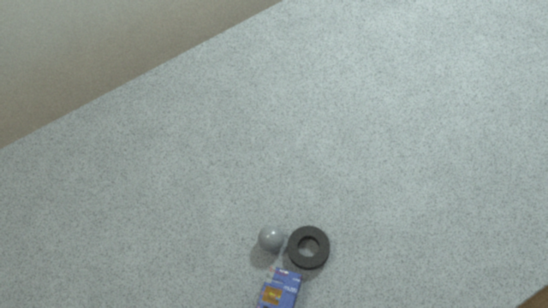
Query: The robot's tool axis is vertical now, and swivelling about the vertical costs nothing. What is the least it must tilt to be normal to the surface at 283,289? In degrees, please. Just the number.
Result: 0
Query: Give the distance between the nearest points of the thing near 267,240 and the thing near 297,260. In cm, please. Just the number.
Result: 0.5
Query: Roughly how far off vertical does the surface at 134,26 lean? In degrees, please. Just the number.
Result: 0
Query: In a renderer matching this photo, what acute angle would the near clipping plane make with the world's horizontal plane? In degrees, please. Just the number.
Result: 27
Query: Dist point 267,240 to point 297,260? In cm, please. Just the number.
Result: 5.2
